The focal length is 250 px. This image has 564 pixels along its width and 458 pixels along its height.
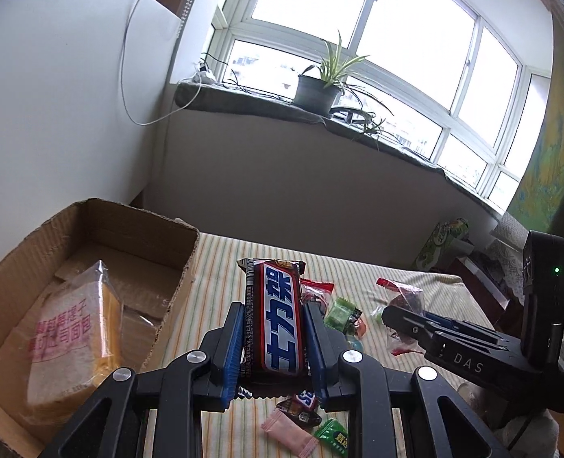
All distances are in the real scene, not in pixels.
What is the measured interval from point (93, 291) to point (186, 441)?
0.471ft

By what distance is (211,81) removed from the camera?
0.860 metres

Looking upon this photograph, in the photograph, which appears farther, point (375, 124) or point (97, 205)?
point (375, 124)

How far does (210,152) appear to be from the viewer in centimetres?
70.1

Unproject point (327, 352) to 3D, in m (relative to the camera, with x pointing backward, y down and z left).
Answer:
(-0.079, 0.043, -0.016)

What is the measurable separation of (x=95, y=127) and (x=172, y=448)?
0.472 metres

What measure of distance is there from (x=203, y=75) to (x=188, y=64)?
12.6 centimetres

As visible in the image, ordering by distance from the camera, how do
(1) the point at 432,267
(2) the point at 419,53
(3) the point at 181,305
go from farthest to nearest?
(2) the point at 419,53, (1) the point at 432,267, (3) the point at 181,305

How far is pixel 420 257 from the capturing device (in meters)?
0.996

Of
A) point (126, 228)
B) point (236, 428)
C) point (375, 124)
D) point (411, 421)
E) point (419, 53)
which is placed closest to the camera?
point (411, 421)

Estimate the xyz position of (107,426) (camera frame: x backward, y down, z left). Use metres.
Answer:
(-0.038, 0.051, 0.046)

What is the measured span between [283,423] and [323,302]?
0.141 metres

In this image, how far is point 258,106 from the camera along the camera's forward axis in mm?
649

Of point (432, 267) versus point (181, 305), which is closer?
point (181, 305)

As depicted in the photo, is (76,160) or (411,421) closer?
(411,421)

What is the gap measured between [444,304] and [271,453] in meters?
0.411

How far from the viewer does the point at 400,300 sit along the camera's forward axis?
0.188m

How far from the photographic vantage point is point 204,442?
128 millimetres

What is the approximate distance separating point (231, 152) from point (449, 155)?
1.733 metres

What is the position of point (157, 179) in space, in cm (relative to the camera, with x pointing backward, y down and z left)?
(-72.5, -16.4, 39.8)

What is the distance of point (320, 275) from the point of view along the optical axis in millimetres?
357

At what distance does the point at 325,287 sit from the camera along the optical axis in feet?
0.979

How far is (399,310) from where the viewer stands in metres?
0.180
